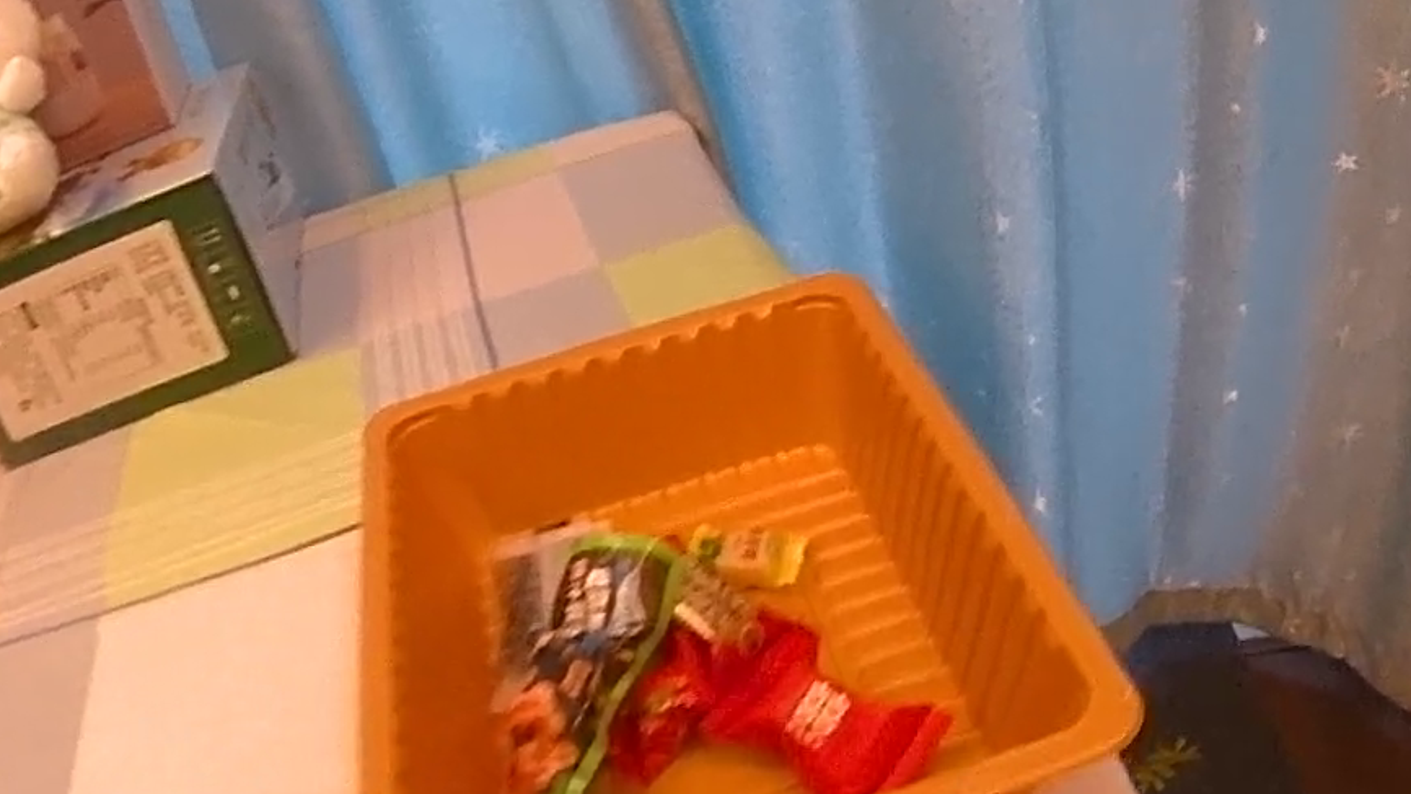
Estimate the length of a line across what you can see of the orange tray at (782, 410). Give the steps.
Physical span ≈ 21.2 cm
Edges: (363, 722), (1023, 520)
Span in the image = √((1023 - 363)² + (722 - 520)²) = 690 px
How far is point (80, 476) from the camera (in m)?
0.653
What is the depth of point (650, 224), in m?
0.717
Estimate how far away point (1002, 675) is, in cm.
36.1
